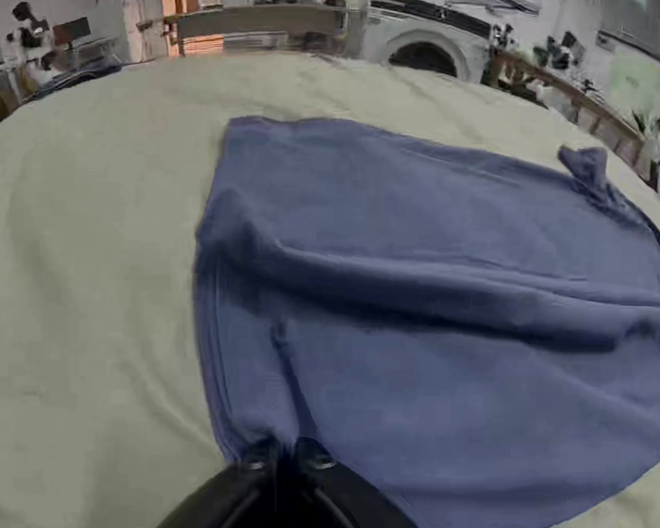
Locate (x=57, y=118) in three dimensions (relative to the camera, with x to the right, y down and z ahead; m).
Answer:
(-0.404, -0.254, 0.304)

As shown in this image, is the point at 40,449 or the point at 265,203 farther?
the point at 265,203

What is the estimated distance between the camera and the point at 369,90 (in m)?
0.415

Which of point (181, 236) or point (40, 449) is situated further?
point (181, 236)

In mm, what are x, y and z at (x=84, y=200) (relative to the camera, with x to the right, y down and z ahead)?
(-171, -53, 164)

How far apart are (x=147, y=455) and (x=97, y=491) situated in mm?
26

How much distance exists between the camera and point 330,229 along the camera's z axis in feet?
0.642

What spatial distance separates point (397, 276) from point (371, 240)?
3.5 cm

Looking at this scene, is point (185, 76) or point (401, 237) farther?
point (185, 76)

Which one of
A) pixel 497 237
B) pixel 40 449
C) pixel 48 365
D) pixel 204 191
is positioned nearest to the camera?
pixel 40 449

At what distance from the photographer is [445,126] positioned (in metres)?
0.341

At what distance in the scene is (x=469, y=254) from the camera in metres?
0.203

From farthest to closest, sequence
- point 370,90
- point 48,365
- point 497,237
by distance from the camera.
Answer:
point 370,90 → point 497,237 → point 48,365

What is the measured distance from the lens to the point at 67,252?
13.1 cm

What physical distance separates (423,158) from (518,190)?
0.330 feet

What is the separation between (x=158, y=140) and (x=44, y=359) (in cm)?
21.1

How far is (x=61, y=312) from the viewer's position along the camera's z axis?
0.106m

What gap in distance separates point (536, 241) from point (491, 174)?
0.244 feet

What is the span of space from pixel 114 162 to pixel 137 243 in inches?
4.68

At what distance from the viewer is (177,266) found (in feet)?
0.525

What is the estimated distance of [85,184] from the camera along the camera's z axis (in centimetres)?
17.6

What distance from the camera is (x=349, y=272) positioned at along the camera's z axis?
0.554ft

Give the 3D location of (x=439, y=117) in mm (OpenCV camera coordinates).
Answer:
(151, -200, 368)
